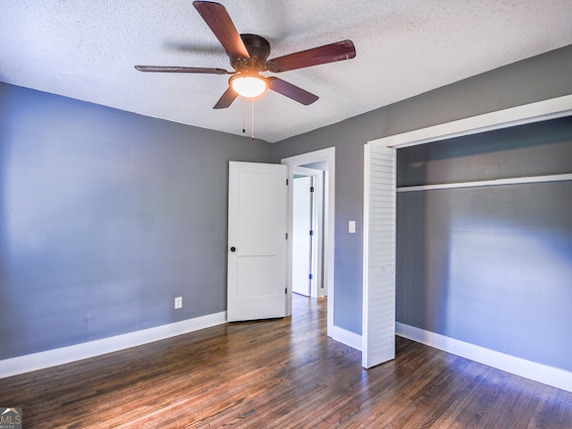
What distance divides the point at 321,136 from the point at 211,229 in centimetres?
178

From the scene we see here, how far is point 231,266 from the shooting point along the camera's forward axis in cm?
368

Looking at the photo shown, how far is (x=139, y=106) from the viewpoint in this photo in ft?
9.33

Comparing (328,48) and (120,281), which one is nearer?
(328,48)

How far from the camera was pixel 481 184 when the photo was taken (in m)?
2.79

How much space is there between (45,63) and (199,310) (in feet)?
9.05

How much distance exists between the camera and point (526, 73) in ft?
6.60

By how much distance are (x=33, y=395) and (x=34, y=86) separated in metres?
2.48

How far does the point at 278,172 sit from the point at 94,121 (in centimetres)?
213

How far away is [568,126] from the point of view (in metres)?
2.35

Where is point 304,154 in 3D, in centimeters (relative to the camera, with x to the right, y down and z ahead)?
(23, -77, 371)

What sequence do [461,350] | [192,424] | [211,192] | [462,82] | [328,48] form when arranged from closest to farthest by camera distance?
[328,48] → [192,424] → [462,82] → [461,350] → [211,192]

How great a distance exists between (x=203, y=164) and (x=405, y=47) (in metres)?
2.48

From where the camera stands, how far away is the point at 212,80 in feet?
7.50

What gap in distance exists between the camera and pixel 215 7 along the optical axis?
1.17 meters

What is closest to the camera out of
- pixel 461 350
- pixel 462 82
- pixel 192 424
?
pixel 192 424

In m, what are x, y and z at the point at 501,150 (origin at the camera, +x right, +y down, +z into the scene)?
(2.01, -0.59, 2.71)

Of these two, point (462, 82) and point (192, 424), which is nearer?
point (192, 424)

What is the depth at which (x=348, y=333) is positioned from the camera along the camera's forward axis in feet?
10.2

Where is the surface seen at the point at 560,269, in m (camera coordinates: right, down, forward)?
(2.23, 0.44, 2.38)

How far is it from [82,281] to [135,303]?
56cm

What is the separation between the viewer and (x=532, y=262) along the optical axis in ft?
8.26

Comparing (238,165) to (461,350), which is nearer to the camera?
(461,350)
